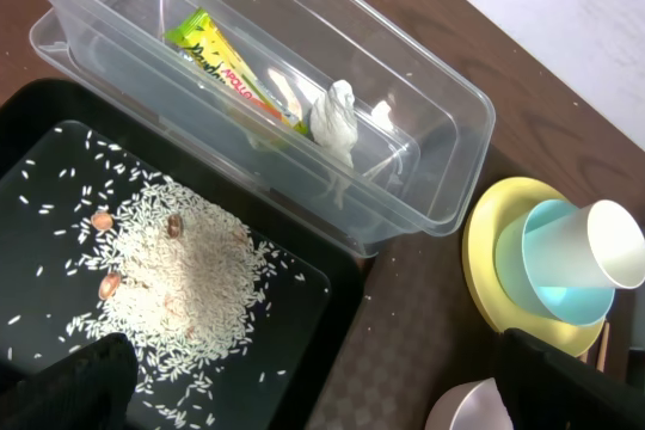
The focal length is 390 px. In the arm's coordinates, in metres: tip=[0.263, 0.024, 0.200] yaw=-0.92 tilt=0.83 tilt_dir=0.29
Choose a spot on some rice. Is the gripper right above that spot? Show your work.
Rice: pixel (184, 275)
Spot straight below the gripper: (204, 342)
Offset right in the picture ≈ -0.018 m
Offset up in the picture ≈ 0.047 m
Picture right, in the arm's axes = (cos(yaw), sin(yaw)) = (cos(-0.92), sin(-0.92)) = (0.606, -0.796)
Picture up, in the arm's axes = (-sin(yaw), cos(yaw)) = (0.796, 0.606)
Move = offset right · picture right + offset up · picture up = -0.018 · (0.606, -0.796) + 0.047 · (0.796, 0.606) = (0.027, 0.043) m
Target = tip + move = (0.263, 0.024) + (0.027, 0.043) = (0.290, 0.067) m
Distance to move = √(0.027² + 0.043²) = 0.051 m
Lined up (within 0.02 m)? 0.051 ≥ 0.02, so no
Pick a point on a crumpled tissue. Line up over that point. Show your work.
Crumpled tissue: pixel (336, 114)
Spot straight below the gripper: (204, 342)
Offset right in the picture ≈ 0.086 m
Offset up in the picture ≈ 0.184 m
Picture right, in the arm's axes = (cos(yaw), sin(yaw)) = (cos(-0.92), sin(-0.92)) = (0.606, -0.796)
Picture up, in the arm's axes = (-sin(yaw), cos(yaw)) = (0.796, 0.606)
Move = offset right · picture right + offset up · picture up = 0.086 · (0.606, -0.796) + 0.184 · (0.796, 0.606) = (0.199, 0.043) m
Target = tip + move = (0.263, 0.024) + (0.199, 0.043) = (0.462, 0.067) m
Distance to move = √(0.199² + 0.043²) = 0.204 m
Lined up before the move (within 0.02 m)? 0.204 ≥ 0.02, so no
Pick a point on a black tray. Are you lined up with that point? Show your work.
Black tray: pixel (8, 142)
Spot straight below the gripper: (204, 342)
Offset right in the picture ≈ -0.140 m
Offset up in the picture ≈ 0.124 m
Picture right, in the arm's axes = (cos(yaw), sin(yaw)) = (cos(-0.92), sin(-0.92)) = (0.606, -0.796)
Picture up, in the arm's axes = (-sin(yaw), cos(yaw)) = (0.796, 0.606)
Move = offset right · picture right + offset up · picture up = -0.140 · (0.606, -0.796) + 0.124 · (0.796, 0.606) = (0.014, 0.187) m
Target = tip + move = (0.263, 0.024) + (0.014, 0.187) = (0.277, 0.211) m
Distance to move = √(0.014² + 0.187²) = 0.188 m
Lined up (within 0.02 m)? 0.188 ≥ 0.02, so no
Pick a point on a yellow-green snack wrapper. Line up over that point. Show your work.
Yellow-green snack wrapper: pixel (225, 66)
Spot straight below the gripper: (204, 342)
Offset right in the picture ≈ -0.006 m (measured in the arm's xy plane; from this camera angle, the point appears right of the landing spot)
Offset up in the picture ≈ 0.218 m
Picture right, in the arm's axes = (cos(yaw), sin(yaw)) = (cos(-0.92), sin(-0.92)) = (0.606, -0.796)
Picture up, in the arm's axes = (-sin(yaw), cos(yaw)) = (0.796, 0.606)
Move = offset right · picture right + offset up · picture up = -0.006 · (0.606, -0.796) + 0.218 · (0.796, 0.606) = (0.170, 0.137) m
Target = tip + move = (0.263, 0.024) + (0.170, 0.137) = (0.433, 0.161) m
Distance to move = √(0.170² + 0.137²) = 0.218 m
Lined up before the move (within 0.02 m)? 0.218 ≥ 0.02, so no
